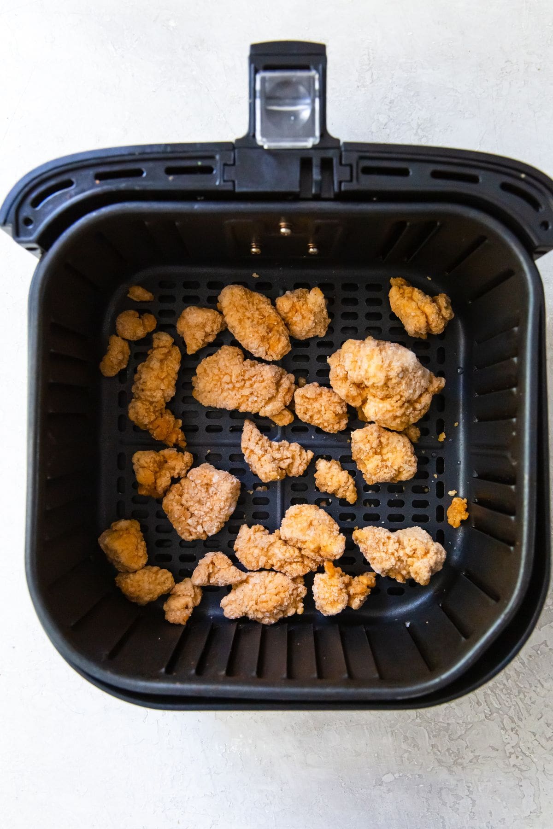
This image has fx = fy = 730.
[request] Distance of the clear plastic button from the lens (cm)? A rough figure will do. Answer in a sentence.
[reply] In camera coordinates, the clear plastic button has a depth of 33 cm.
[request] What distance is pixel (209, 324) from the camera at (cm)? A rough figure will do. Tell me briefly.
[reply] The camera is separated from pixel (209, 324) by 40 cm.
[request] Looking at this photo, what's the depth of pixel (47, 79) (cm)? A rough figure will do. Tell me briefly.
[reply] The image puts pixel (47, 79) at a depth of 43 cm.
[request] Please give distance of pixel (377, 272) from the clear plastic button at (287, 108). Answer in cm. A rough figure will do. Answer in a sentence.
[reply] Taking depth into account, pixel (377, 272) and the clear plastic button at (287, 108) are 12 cm apart.
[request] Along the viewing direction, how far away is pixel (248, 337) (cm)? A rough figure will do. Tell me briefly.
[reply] The camera is separated from pixel (248, 337) by 40 cm.
